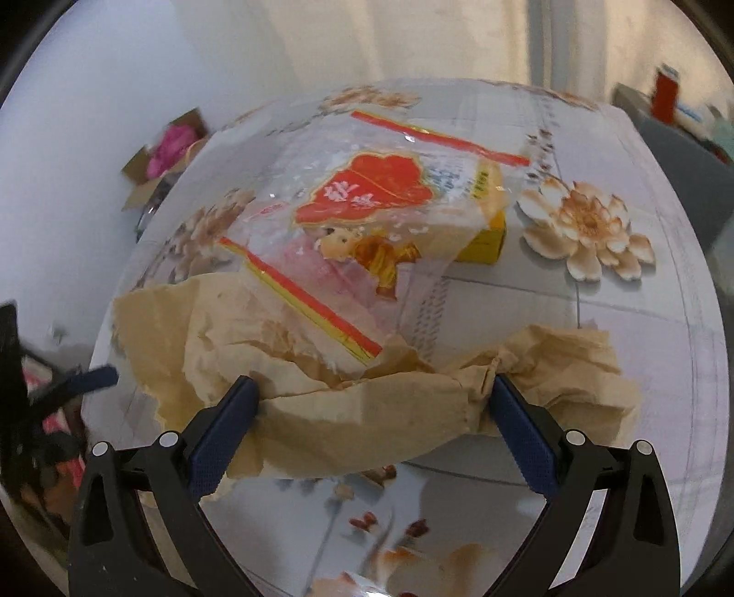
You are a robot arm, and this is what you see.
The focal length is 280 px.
[request] Along the viewing direction, how far away is pixel (x=198, y=421)?
[reply] roughly 7.3 cm
[request] Judge whether pixel (x=423, y=345) lies more than 10 cm away from the camera. Write 1 for yes and 0 for no.
[reply] 1
[request] Pixel (x=179, y=442) is it farther from camera than pixel (x=600, y=422)? Write 1 for yes and 0 for no.
[reply] 0
[request] Give the depth of pixel (x=552, y=324) relative to the camera.
[reply] roughly 14.1 cm
[request] Looking at this photo, what's the depth of pixel (x=521, y=360)?
[reply] roughly 11.1 cm
[request] what is distance of pixel (x=295, y=458) to the camera
[reply] roughly 10.3 cm
